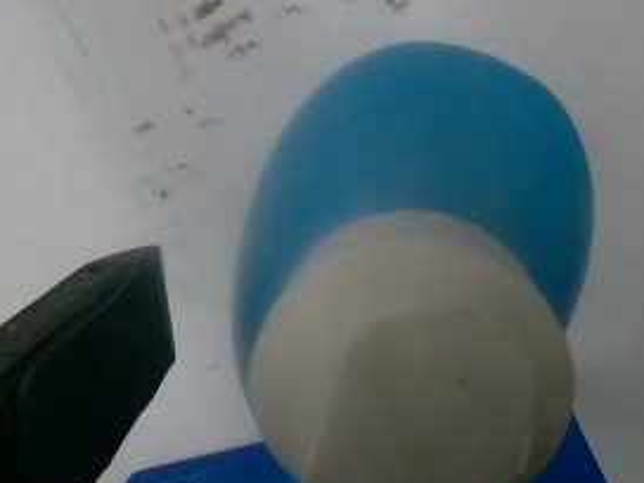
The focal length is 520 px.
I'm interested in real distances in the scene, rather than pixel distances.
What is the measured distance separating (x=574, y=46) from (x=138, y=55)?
0.612 feet

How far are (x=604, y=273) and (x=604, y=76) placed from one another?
90 millimetres

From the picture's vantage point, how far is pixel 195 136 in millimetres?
238

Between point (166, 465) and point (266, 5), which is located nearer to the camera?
point (266, 5)

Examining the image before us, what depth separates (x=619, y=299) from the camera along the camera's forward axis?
233mm

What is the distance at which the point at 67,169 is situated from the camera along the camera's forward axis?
0.254m

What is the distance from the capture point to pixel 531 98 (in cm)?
21.0

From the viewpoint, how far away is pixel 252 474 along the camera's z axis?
10.47 inches

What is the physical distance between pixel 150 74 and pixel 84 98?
0.034 meters

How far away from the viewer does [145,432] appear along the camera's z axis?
299 mm

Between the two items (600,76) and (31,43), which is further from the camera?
(31,43)

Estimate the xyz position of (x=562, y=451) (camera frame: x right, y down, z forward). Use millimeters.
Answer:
(99, 86, 204)

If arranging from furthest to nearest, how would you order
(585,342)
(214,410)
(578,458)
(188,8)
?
1. (214,410)
2. (585,342)
3. (188,8)
4. (578,458)

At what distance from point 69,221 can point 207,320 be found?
0.271 ft

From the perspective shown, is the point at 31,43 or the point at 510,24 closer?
the point at 510,24

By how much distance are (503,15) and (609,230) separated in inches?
4.23

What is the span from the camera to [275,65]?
0.223 meters

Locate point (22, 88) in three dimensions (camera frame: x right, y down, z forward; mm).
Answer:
(-136, -70, 244)

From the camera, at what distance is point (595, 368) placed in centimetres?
24.7

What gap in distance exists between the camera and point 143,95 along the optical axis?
0.775ft

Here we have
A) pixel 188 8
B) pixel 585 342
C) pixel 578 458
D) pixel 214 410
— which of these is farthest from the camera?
pixel 214 410

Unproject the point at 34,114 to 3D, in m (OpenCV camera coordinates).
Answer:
(-0.132, -0.059, 0.247)

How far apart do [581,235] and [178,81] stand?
194mm
